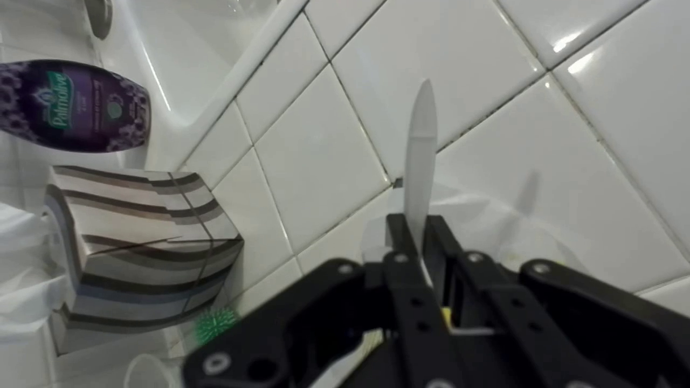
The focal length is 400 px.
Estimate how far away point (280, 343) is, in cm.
9.0
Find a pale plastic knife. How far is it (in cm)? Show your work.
Pixel: (422, 145)
Edge pixels: (405, 164), (434, 167)
Apparent span = √((434 - 405)² + (167 - 164)²) = 29 px
True span ≈ 1.2 cm
Depth = focal length · true span / apparent span = 400 · 1.2 / 29 = 16.6 cm
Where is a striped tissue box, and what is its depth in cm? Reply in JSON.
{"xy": [146, 253], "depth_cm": 30.9}
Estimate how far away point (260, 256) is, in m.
0.362
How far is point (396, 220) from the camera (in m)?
0.161
